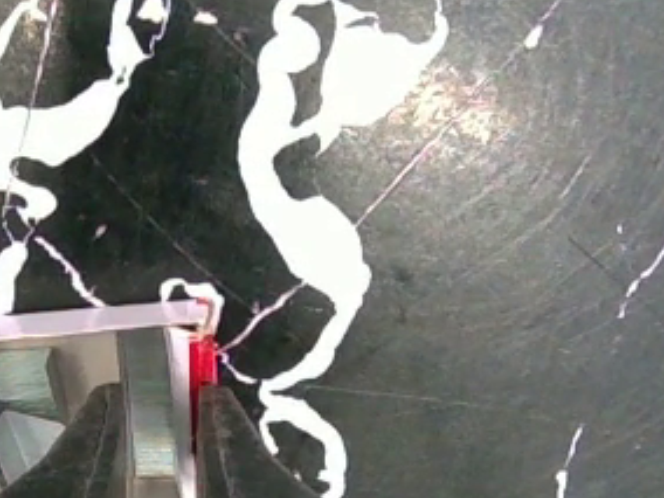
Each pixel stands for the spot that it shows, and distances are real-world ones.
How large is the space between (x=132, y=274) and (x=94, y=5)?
0.137 feet

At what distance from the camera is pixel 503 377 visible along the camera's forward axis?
0.519 feet

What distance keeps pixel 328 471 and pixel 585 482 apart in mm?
46

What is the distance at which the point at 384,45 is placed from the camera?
0.13 m

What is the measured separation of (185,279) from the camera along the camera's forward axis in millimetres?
142

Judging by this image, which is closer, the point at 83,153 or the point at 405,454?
the point at 83,153

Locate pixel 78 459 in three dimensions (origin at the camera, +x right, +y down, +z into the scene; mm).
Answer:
(-30, 25, 105)

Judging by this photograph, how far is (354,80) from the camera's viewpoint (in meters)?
0.13

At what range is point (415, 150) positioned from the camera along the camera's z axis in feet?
0.45

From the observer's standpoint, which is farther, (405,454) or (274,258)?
(405,454)

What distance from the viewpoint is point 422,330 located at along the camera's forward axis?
0.497ft

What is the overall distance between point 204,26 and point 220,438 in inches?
2.15

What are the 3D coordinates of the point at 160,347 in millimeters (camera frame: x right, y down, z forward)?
(-27, 16, 144)

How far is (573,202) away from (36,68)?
80 mm

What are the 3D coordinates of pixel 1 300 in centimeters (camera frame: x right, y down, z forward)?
(-5.3, 0.8, 14.0)

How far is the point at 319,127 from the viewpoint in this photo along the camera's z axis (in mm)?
133

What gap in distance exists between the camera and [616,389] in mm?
162

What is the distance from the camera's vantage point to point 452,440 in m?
0.16

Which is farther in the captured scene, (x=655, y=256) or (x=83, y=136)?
(x=655, y=256)

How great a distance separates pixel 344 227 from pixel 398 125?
18 millimetres

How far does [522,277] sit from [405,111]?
0.03 metres
